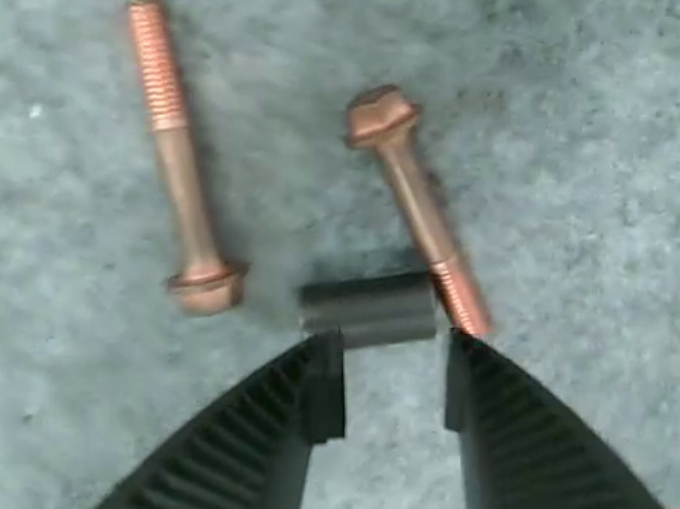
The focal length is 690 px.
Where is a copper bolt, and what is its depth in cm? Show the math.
Position in the image: (206, 285)
Endpoints: (166, 19), (210, 313)
Size in the image = sqrt((210 - 166)^2 + (313 - 19)^2) = 297 px
True size: about 7.0 cm
Distance from the camera = focal length * true size / size in the image = 690 * 7.0 / 297 = 16.3 cm
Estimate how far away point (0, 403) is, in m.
0.185
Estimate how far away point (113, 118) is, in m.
0.168
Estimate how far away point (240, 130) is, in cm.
17.2
